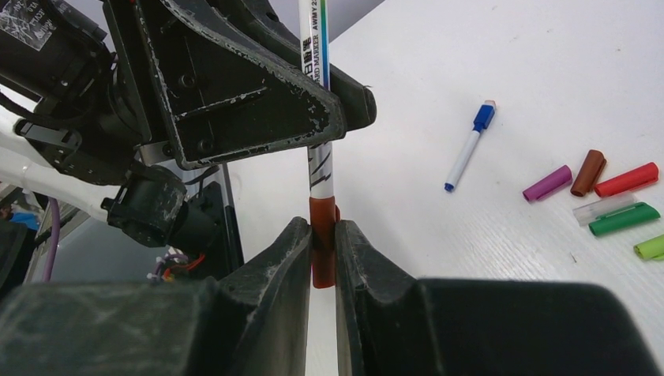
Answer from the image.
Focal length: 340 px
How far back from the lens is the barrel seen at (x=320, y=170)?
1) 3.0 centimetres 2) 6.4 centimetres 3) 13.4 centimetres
3
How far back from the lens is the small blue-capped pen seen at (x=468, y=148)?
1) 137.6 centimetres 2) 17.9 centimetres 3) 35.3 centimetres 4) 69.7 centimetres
3
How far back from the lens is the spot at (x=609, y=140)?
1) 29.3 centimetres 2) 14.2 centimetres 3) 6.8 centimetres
1
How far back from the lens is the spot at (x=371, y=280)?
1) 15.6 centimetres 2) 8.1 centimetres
2
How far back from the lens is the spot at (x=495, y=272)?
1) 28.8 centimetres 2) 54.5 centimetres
1
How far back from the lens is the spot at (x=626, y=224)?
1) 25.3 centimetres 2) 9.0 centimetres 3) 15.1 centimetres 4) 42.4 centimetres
1
